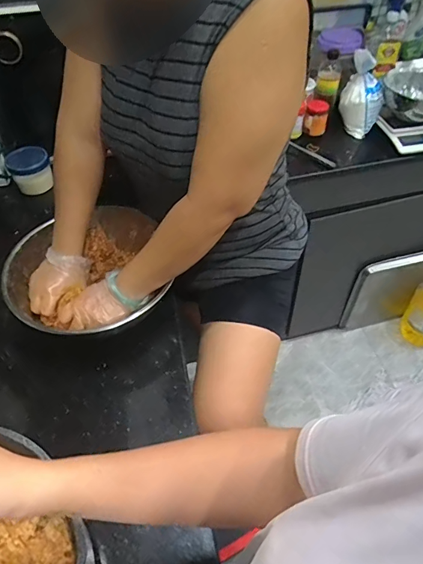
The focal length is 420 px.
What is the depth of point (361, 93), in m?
1.108
